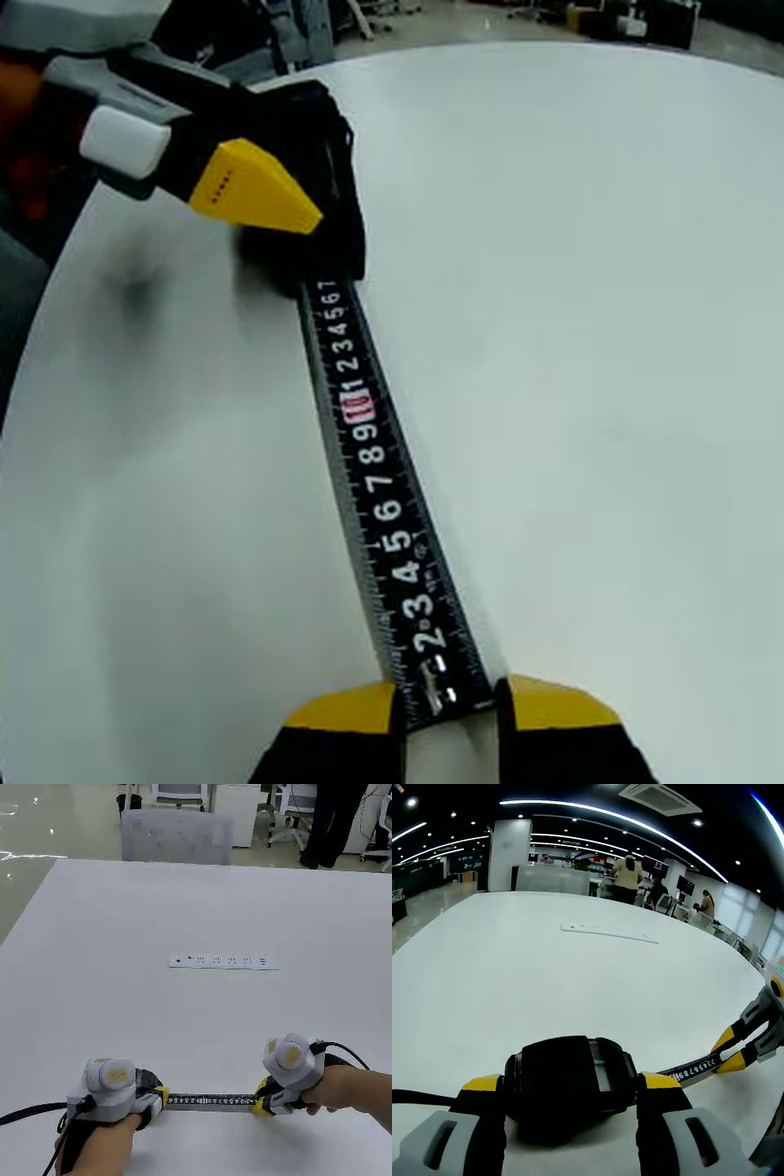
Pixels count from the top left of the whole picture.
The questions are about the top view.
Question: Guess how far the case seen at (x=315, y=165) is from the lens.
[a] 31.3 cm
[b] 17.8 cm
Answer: [b] 17.8 cm

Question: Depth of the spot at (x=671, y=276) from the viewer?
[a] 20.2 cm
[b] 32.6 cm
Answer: [a] 20.2 cm

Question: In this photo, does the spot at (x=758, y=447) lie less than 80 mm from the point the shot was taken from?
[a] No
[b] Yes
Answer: [a] No

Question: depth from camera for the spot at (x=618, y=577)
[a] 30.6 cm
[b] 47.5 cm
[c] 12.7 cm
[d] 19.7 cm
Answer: [c] 12.7 cm

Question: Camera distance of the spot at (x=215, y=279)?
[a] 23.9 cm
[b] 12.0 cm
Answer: [a] 23.9 cm

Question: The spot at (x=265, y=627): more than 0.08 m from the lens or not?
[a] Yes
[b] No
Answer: [a] Yes

